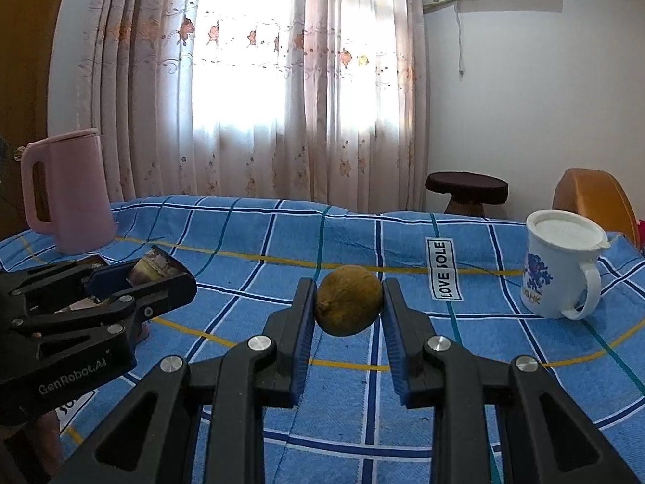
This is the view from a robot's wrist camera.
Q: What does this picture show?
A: A black gripper holds a small round brown object above a blue patterned cloth, with a pitcher, a mug, a stool and a curtained window beyond.
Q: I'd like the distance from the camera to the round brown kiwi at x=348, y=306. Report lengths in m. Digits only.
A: 0.102
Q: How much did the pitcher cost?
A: The photo can't show what the pitcher cost.
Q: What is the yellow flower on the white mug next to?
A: The flower design on the white mug is blue, not yellow.
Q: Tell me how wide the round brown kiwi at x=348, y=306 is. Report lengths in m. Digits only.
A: 0.025
